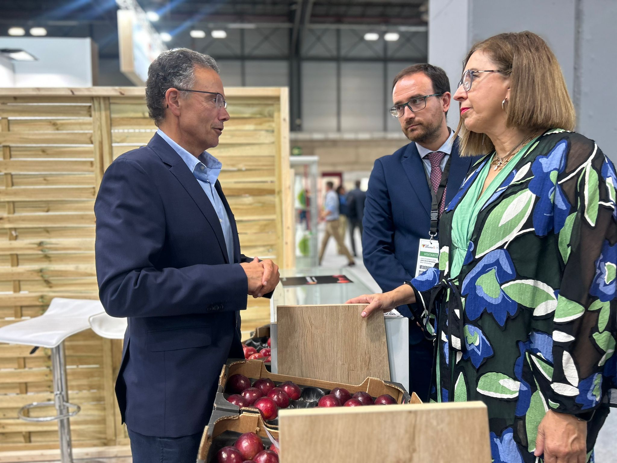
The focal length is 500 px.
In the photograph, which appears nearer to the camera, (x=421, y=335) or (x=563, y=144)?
(x=563, y=144)

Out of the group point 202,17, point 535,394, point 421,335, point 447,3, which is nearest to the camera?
point 535,394

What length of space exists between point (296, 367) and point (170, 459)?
43 centimetres

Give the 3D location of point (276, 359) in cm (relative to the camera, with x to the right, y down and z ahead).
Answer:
(-9, 38, 147)

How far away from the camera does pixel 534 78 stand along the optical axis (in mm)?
1245

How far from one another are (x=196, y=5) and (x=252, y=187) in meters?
15.6

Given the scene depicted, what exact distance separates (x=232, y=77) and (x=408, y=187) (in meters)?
17.7

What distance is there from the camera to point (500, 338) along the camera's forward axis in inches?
47.4

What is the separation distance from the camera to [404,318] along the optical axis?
1478 millimetres

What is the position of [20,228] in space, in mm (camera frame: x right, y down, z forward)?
(-1989, -22, 3449)

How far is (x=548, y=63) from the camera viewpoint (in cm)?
125

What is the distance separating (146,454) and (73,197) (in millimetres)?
2478

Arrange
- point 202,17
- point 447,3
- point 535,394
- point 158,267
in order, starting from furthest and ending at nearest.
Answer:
1. point 202,17
2. point 447,3
3. point 158,267
4. point 535,394

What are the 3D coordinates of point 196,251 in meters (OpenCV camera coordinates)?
(-0.32, 0.06, 1.42)

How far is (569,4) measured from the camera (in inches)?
113

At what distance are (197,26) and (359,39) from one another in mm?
6047

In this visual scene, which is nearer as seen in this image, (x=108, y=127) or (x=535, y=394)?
(x=535, y=394)

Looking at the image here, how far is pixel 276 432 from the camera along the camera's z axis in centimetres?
106

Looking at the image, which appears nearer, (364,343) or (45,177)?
(364,343)

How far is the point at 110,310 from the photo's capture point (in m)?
1.27

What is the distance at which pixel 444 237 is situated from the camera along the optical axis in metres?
1.48

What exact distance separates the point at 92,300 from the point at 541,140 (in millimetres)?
3097

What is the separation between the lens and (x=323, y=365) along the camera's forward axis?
4.83 feet
